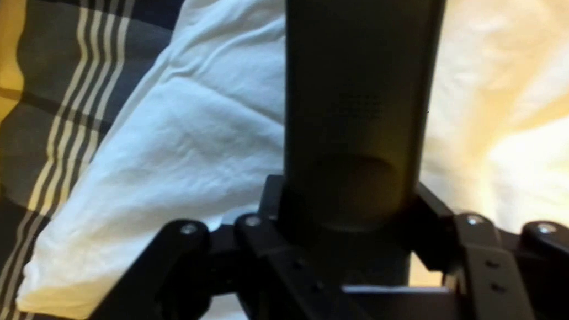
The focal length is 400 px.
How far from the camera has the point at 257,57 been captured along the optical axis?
0.207m

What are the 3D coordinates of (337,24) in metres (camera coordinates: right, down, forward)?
(0.015, -0.040, 0.118)

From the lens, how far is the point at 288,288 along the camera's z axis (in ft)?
0.287

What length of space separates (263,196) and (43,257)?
0.170 metres

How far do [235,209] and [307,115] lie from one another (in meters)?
0.099

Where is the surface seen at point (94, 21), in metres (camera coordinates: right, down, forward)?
(-0.133, -0.097, 0.276)

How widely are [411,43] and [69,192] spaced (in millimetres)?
261

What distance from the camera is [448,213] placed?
0.136m

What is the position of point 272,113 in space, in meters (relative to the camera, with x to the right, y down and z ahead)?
(-0.006, -0.024, 0.207)

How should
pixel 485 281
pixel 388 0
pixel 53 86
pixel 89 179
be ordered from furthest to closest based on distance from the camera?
1. pixel 53 86
2. pixel 89 179
3. pixel 388 0
4. pixel 485 281

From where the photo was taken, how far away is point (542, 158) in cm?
19.8

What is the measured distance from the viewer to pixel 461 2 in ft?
0.628

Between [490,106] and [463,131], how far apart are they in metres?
0.016

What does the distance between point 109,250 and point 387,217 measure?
0.163m

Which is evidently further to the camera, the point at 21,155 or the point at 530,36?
the point at 21,155

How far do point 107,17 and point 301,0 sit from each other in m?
0.209

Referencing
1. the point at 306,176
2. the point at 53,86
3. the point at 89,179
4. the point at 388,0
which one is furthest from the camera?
the point at 53,86

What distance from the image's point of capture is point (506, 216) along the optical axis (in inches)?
7.95

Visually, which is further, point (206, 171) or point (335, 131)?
point (206, 171)

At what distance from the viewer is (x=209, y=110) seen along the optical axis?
211 millimetres

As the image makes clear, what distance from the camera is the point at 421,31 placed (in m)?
0.118

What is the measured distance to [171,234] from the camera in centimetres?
11.3

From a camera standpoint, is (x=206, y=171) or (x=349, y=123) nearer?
(x=349, y=123)
